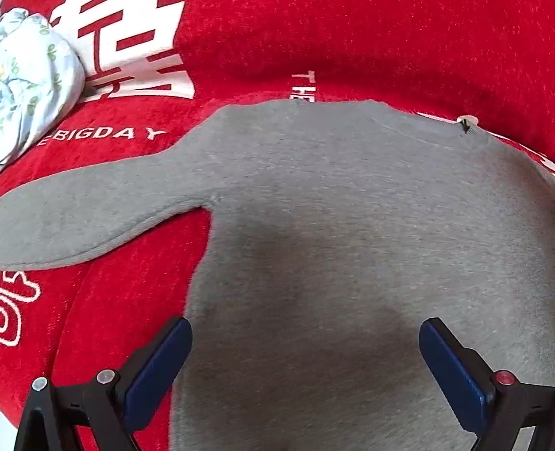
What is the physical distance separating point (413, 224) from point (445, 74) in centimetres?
23.9

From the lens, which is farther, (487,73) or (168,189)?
(487,73)

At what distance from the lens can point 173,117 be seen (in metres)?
0.348

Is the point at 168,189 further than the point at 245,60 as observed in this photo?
No

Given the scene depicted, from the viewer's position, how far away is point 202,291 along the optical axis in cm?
14.8

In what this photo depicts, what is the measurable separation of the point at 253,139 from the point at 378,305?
0.584 ft

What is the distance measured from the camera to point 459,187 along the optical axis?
0.207 meters

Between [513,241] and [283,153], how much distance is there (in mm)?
216

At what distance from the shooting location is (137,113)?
0.341 meters

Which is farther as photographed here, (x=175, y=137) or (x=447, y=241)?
(x=175, y=137)

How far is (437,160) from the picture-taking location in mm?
233

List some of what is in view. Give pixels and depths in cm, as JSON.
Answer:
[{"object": "red plush blanket", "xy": [346, 26], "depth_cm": 25.4}, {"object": "flat grey knitted sweater", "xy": [346, 225], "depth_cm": 17.9}]

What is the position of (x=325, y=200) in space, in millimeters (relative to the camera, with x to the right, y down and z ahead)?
(34, -18, 193)

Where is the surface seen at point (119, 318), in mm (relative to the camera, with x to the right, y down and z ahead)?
(-109, 60, 155)

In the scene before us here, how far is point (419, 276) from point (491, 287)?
61mm

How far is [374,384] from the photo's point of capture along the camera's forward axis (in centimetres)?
11.7

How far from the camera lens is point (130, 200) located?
22.4 centimetres

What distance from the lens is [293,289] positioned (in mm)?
150
